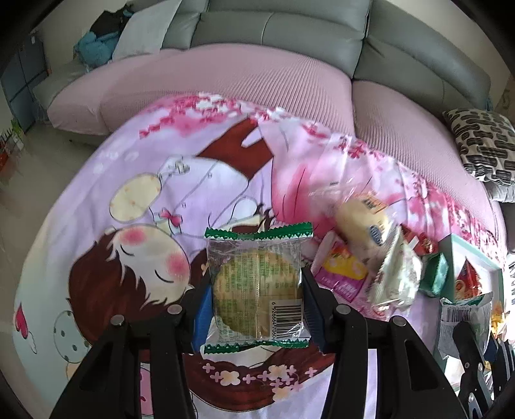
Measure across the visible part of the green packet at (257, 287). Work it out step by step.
Actual size ~ 4.7 cm
Opposite edges: (212, 287), (301, 288)
Size in the image = sqrt((301 - 212)**2 + (288 - 287)**2) = 89 px
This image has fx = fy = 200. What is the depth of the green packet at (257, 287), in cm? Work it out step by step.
Depth = focal length * actual size / size in the image = 200 * 4.7 / 89 = 10.6 cm
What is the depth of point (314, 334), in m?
0.077
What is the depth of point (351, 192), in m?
0.223
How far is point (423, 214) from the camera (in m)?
0.223
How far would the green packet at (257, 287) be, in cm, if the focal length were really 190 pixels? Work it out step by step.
Depth = focal length * actual size / size in the image = 190 * 4.7 / 89 = 10.0 cm
